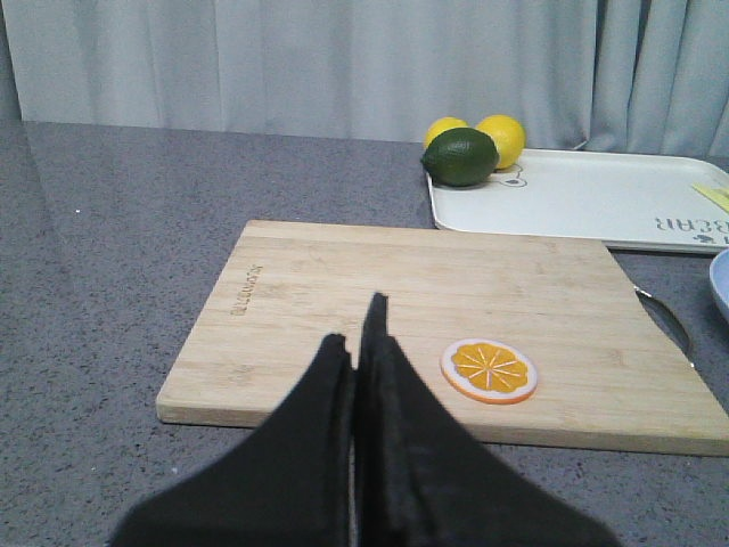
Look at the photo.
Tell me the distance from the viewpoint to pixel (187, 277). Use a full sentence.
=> Pixel (187, 277) appears at a camera distance of 46.3 cm.
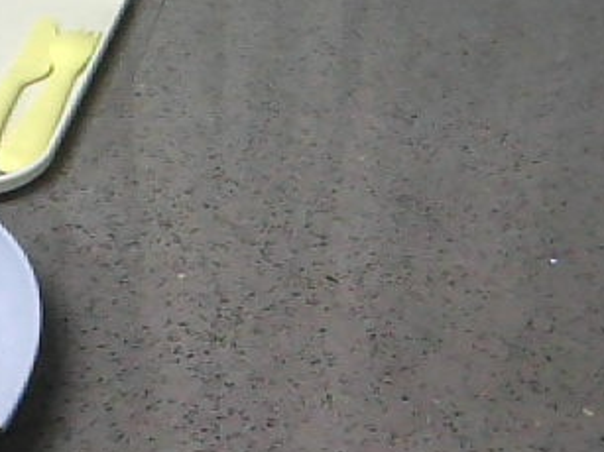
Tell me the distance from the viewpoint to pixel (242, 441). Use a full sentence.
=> Pixel (242, 441) appears at a camera distance of 36.6 cm.
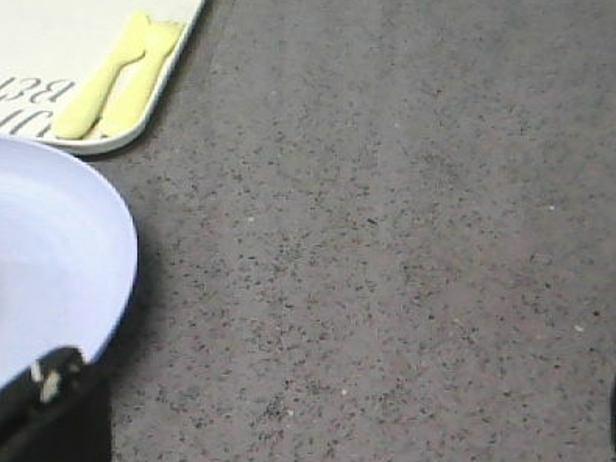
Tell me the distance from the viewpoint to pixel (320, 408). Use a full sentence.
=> Pixel (320, 408) appears at a camera distance of 33.9 cm.
